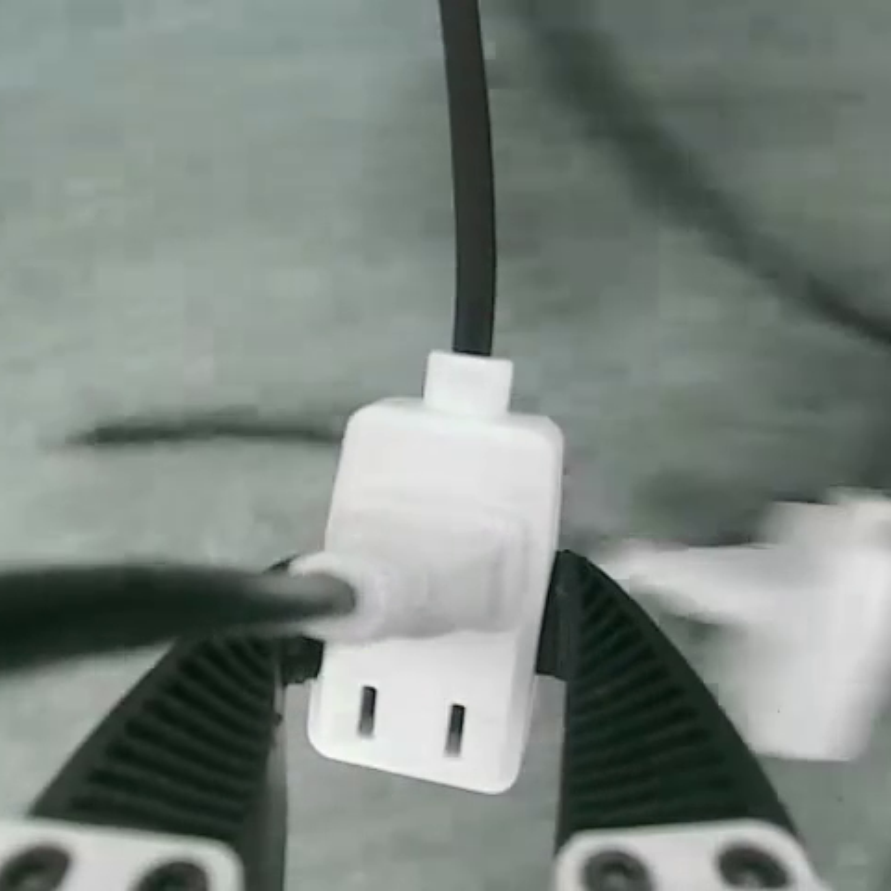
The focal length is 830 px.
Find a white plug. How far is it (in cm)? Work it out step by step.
Location: (815, 607)
Opposite edges: (758, 545), (811, 759)
Span in the image = √((811 − 758)² + (759 − 545)²) = 220 px
True span ≈ 4.6 cm
Depth = focal length × true span ÷ span in the image = 830 × 4.6 ÷ 220 = 17.4 cm
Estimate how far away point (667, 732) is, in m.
0.09
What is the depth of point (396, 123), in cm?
17.4
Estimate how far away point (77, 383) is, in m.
0.19
